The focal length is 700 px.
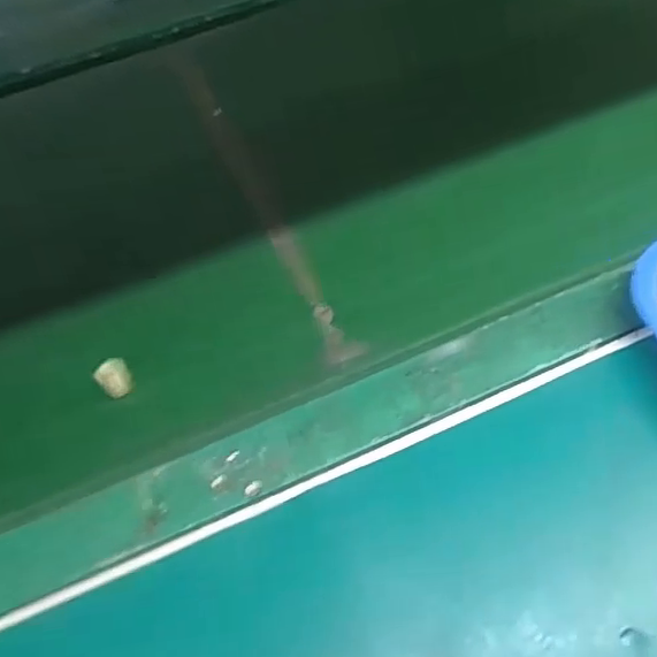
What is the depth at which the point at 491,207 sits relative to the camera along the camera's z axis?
840 millimetres

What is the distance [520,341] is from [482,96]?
43.5cm

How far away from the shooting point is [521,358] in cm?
48.4

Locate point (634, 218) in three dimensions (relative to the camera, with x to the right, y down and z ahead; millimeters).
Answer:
(360, -124, 829)

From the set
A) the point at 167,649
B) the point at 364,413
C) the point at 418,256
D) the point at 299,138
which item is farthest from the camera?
the point at 418,256

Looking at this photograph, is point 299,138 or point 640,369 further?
point 299,138

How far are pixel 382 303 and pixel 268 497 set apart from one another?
386mm

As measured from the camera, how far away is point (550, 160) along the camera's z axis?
849 millimetres

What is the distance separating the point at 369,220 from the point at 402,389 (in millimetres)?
345

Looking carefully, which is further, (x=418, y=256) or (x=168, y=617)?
(x=418, y=256)

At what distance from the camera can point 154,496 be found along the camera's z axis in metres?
0.440

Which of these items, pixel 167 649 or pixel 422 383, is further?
pixel 422 383

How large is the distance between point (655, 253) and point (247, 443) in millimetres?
308

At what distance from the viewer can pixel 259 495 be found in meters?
0.451

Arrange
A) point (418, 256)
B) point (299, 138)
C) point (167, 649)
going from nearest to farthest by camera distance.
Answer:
point (167, 649) < point (299, 138) < point (418, 256)

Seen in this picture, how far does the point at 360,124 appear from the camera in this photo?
2.564ft

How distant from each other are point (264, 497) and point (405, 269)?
41.7 cm

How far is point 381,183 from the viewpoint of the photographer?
2.634 ft

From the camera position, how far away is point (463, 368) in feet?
1.603

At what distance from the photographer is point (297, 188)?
0.738m

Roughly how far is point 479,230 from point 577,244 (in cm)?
11.8

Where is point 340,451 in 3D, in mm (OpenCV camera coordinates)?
(9, 84, 466)

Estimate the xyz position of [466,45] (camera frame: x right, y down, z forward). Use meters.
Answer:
(0.153, -0.290, 0.818)
